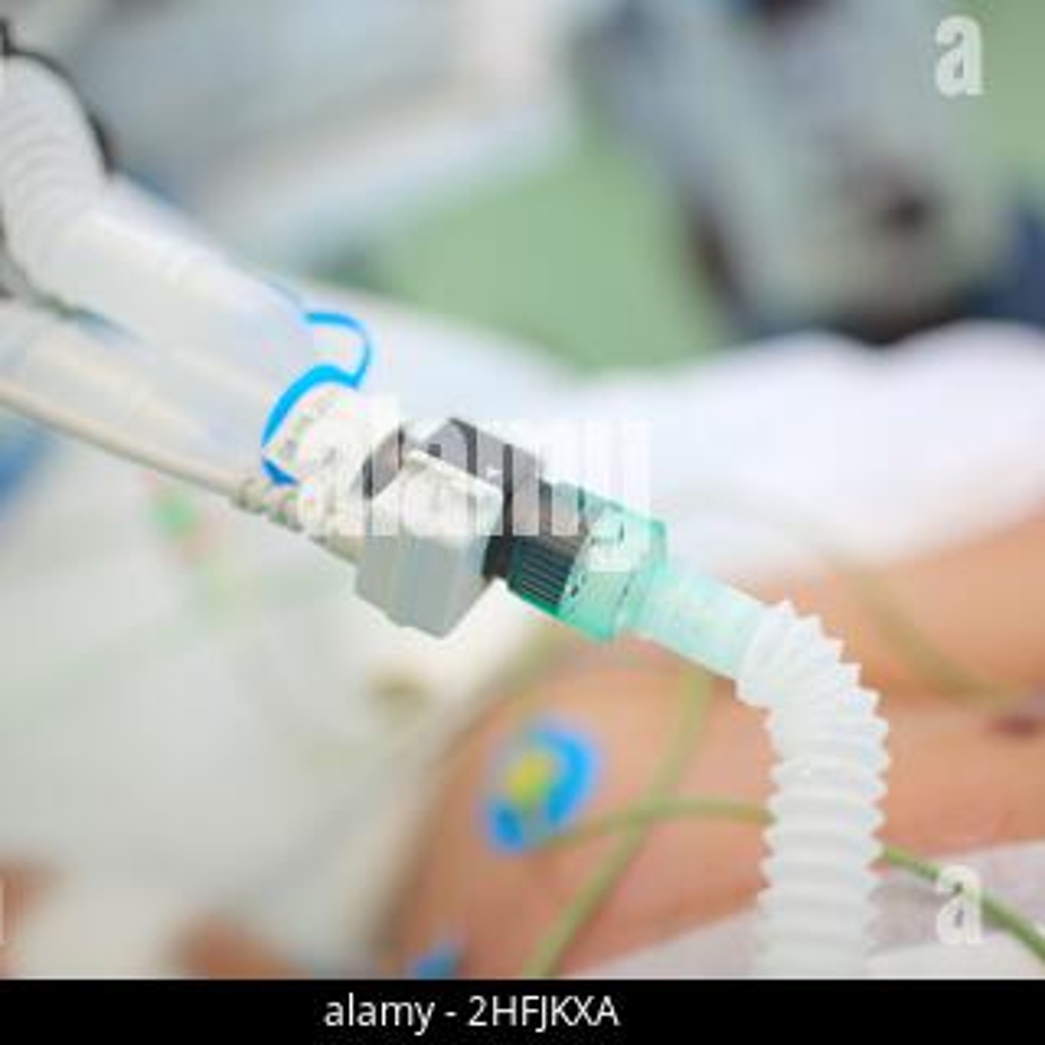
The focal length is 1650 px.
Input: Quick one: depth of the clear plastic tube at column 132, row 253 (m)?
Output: ~0.368 m
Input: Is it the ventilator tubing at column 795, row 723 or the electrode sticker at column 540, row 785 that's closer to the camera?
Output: the ventilator tubing
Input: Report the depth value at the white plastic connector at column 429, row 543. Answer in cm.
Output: ~33.6 cm
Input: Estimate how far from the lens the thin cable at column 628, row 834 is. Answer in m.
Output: ~0.470 m
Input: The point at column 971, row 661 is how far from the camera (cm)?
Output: ~53.5 cm
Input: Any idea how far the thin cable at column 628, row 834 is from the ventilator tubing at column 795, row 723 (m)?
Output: ~0.136 m
